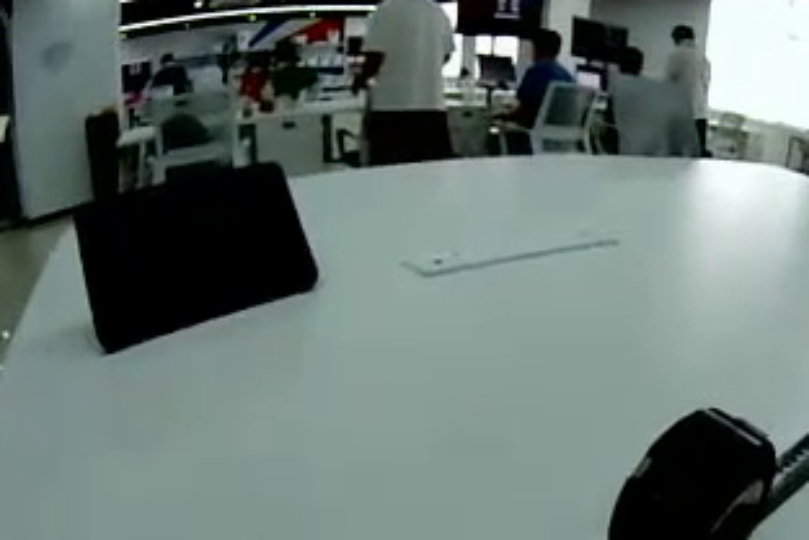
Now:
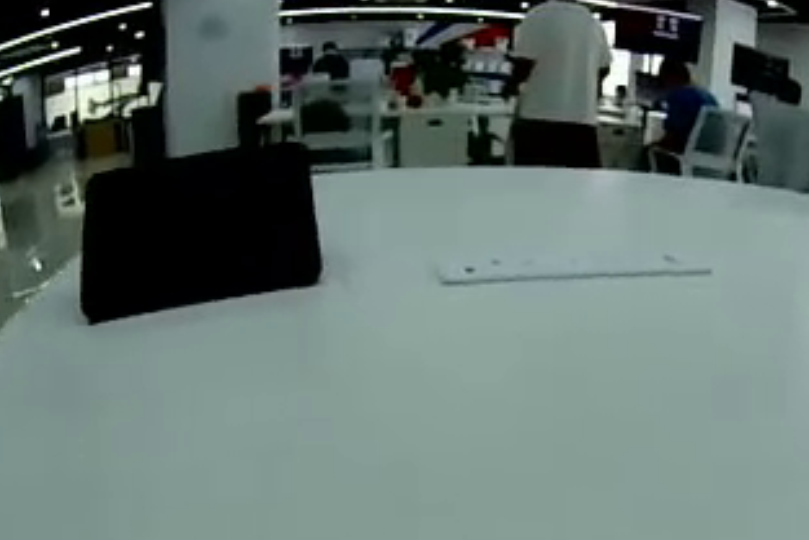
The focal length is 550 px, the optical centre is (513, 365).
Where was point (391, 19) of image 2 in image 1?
[224, 23]
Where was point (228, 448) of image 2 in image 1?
[339, 425]
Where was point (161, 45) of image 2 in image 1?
[7, 75]
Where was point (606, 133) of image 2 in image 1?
[455, 116]
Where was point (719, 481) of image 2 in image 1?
[695, 384]
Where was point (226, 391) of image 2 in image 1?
[301, 384]
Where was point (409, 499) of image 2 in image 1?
[507, 429]
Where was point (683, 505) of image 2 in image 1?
[680, 401]
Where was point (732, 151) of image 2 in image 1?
[580, 120]
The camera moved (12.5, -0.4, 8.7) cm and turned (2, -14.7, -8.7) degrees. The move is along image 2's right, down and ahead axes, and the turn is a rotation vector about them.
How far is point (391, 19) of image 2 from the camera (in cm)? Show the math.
Match in image 1: (224, 23)
Lens distortion: too large to triangulate
Depth ≈ 556.0 cm
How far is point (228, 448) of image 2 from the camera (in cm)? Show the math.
Match in image 1: (339, 425)
Lens distortion: too large to triangulate
Depth ≈ 26.4 cm
